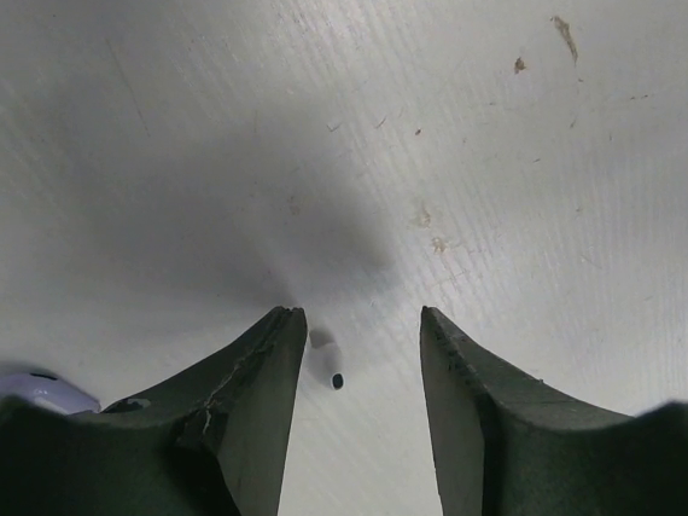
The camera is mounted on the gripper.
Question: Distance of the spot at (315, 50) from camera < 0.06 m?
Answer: Nope

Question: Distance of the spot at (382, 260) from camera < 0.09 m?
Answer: Nope

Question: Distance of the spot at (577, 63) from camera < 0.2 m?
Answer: Yep

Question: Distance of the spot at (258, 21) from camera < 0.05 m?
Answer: Nope

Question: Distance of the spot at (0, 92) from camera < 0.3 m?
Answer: Yep

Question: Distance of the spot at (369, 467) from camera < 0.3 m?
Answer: Yep

